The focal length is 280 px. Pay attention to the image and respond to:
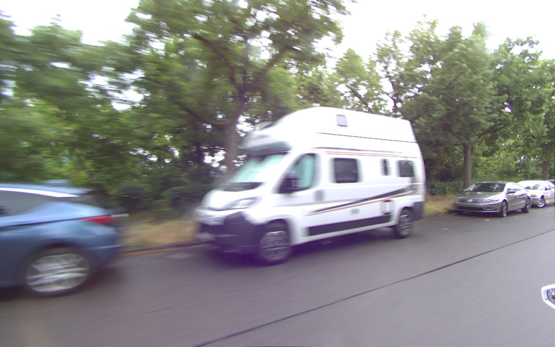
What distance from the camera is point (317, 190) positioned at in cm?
576

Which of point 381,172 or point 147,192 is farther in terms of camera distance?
point 147,192

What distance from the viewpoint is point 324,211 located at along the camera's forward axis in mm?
5696

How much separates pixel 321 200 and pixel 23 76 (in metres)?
5.76

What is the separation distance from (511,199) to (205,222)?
1322 cm

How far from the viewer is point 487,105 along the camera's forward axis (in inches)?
548

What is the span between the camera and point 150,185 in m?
11.6

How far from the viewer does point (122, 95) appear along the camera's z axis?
7806 millimetres

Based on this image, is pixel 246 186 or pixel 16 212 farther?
pixel 246 186

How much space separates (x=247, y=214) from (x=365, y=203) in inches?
119

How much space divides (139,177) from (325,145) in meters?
8.68

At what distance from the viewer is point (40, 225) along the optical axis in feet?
11.8

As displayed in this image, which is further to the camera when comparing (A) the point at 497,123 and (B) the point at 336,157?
(A) the point at 497,123

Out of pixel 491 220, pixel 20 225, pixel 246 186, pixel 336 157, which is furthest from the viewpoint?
pixel 491 220

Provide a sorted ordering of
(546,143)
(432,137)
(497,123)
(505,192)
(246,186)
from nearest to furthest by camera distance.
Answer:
(246,186), (505,192), (432,137), (497,123), (546,143)

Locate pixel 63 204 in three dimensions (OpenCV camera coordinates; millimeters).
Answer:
(-2891, 376, 3805)

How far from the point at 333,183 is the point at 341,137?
1.01 metres

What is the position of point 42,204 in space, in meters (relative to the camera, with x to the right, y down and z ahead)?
(-3.08, 0.36, 3.69)

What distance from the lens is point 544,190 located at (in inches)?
623

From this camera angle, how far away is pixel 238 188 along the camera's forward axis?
16.8 feet

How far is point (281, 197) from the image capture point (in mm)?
5139

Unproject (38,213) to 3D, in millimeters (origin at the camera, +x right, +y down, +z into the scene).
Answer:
(-3095, 473, 3655)

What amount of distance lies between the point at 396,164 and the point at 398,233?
170 centimetres
